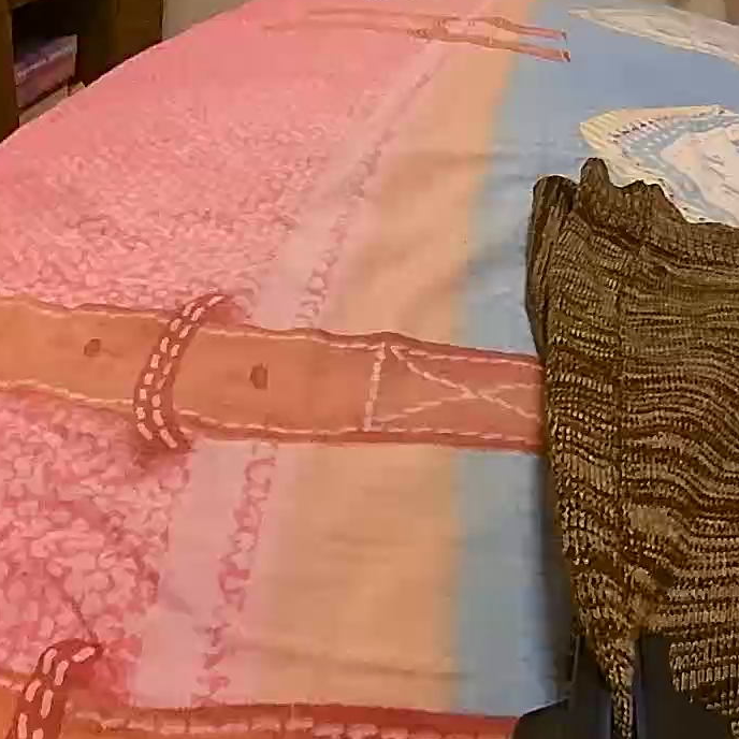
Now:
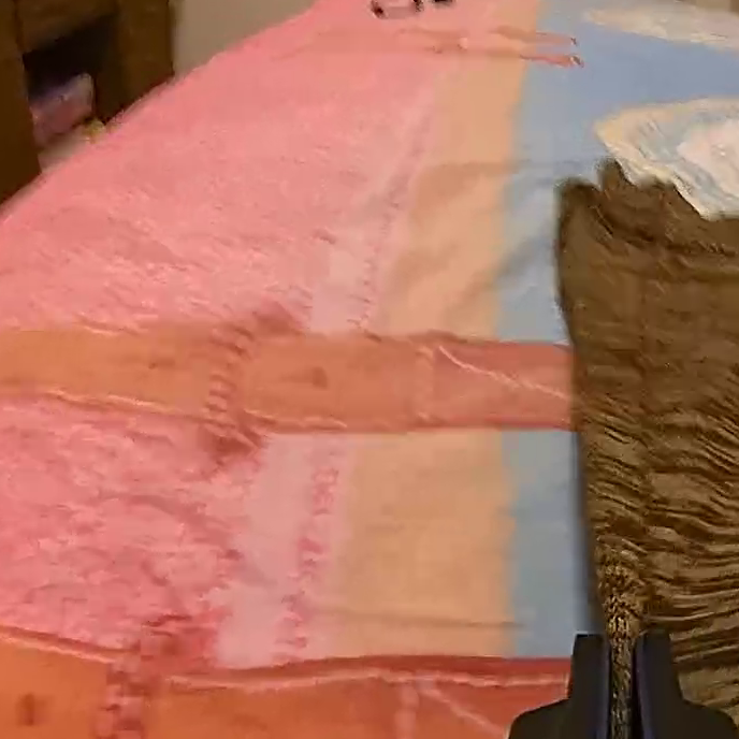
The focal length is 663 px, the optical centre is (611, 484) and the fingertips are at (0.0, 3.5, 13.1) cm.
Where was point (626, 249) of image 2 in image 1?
[608, 250]
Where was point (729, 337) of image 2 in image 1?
[712, 354]
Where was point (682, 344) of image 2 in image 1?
[661, 358]
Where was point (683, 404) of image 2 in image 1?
[661, 425]
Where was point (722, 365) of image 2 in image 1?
[703, 384]
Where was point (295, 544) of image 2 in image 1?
[221, 567]
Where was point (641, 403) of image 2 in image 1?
[616, 421]
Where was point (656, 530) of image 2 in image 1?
[630, 568]
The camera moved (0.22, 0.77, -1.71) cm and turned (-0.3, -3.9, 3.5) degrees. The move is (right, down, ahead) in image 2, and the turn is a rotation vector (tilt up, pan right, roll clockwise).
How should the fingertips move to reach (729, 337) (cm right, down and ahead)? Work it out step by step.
In image 1: (712, 354)
Lens distortion: too large to triangulate
Depth by eye: about 21.1 cm
Right of the camera: about 3.9 cm
Down from the camera: about -4.8 cm
From the fingertips = (right, down, depth) - fingertips = (3.9, -4.8, 21.1) - (0.0, 3.5, 13.1) = (3.9, -8.3, 8.0) cm
Between the fingers? no
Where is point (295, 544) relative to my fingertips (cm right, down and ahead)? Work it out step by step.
In image 1: (221, 567)
Lens distortion: too large to triangulate
Depth by eye: about 14.7 cm
Right of the camera: about -7.7 cm
Down from the camera: about 1.4 cm
From the fingertips = (right, down, depth) - fingertips = (-7.7, 1.4, 14.7) - (0.0, 3.5, 13.1) = (-7.7, -2.1, 1.6) cm
Between the fingers? no
